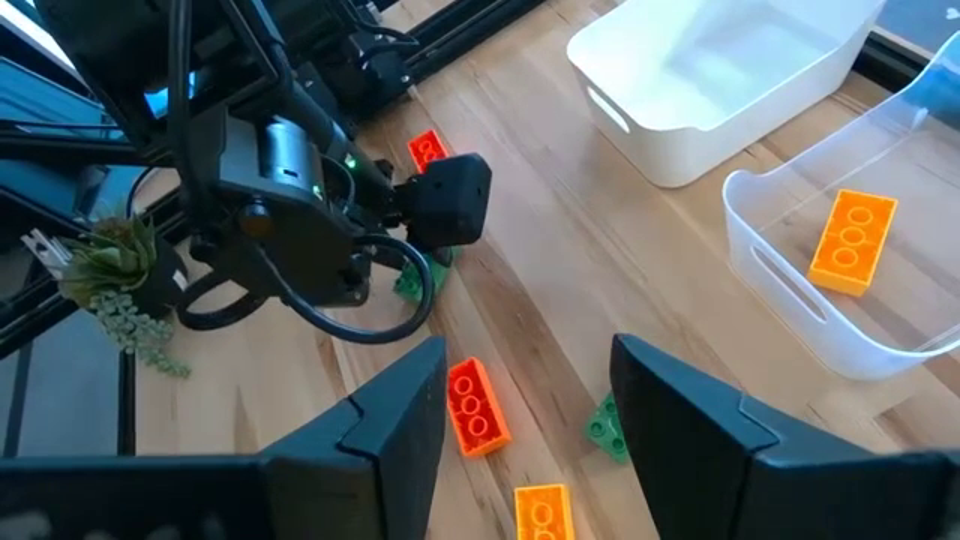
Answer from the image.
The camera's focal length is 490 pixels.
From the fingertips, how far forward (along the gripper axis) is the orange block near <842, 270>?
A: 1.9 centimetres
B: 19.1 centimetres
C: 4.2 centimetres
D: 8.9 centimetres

B

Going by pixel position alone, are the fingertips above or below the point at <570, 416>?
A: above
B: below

A

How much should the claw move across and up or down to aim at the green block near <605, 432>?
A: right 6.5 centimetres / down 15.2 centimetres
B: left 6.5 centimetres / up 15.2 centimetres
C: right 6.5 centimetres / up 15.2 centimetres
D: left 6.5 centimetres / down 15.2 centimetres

A

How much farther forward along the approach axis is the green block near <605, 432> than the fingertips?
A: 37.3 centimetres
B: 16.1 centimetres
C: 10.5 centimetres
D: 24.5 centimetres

B

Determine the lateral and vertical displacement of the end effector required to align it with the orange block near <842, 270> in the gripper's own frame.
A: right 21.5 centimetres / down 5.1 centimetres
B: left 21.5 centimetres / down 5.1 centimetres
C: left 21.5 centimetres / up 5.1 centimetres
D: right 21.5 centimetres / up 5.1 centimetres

A

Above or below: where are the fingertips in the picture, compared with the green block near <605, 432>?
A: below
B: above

B

